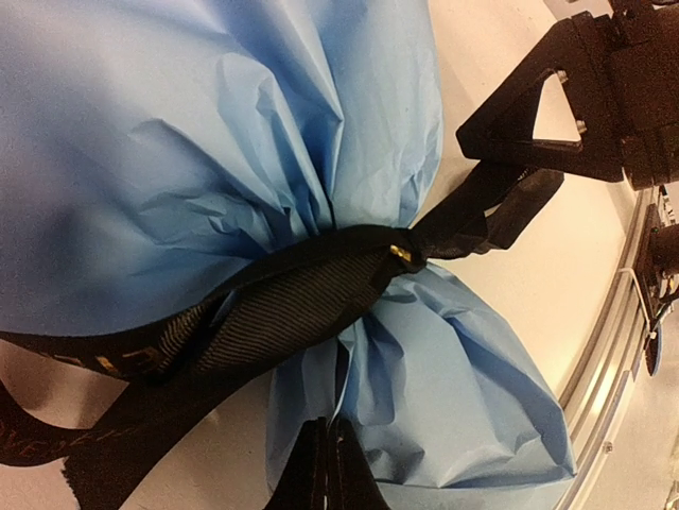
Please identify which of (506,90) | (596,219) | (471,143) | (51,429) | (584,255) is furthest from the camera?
(596,219)

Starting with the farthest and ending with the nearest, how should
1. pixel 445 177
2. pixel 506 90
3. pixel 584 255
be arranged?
pixel 584 255
pixel 445 177
pixel 506 90

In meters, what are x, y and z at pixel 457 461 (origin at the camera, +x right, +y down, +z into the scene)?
(0.035, 0.058, 0.083)

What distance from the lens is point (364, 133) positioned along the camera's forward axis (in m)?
0.099

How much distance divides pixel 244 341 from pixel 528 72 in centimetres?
14.1

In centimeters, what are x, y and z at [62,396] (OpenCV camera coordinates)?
(-9.3, 5.1, 9.4)

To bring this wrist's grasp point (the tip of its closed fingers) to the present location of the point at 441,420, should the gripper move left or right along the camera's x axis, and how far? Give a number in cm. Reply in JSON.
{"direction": "right", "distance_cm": 3.0}

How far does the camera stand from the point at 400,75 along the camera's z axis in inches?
3.96

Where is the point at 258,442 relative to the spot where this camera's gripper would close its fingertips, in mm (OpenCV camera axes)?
(-28, 22, 28)

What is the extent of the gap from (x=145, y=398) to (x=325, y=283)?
2.59 inches

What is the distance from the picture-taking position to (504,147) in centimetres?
14.5

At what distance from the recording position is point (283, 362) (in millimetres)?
107

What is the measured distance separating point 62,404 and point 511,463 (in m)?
0.150

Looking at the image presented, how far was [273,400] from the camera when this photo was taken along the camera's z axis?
10.6cm

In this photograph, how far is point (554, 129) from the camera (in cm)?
28.0

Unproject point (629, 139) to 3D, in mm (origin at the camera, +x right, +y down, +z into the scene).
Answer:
(102, -37, 90)

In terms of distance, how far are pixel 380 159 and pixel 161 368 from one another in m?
0.087

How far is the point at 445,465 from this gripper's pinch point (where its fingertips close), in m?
0.033

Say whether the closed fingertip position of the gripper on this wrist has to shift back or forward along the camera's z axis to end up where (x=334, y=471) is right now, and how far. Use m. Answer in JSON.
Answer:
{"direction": "back", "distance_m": 0.026}

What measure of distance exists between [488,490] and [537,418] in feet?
0.097

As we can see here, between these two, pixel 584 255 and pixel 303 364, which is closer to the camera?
pixel 303 364

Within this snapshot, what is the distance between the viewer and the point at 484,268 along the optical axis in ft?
0.633

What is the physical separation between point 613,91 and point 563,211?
0.188 meters

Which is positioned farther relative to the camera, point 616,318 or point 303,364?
point 616,318

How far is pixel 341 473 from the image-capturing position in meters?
0.066

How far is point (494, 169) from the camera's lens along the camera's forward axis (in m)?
0.150

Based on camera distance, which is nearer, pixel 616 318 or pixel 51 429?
pixel 51 429
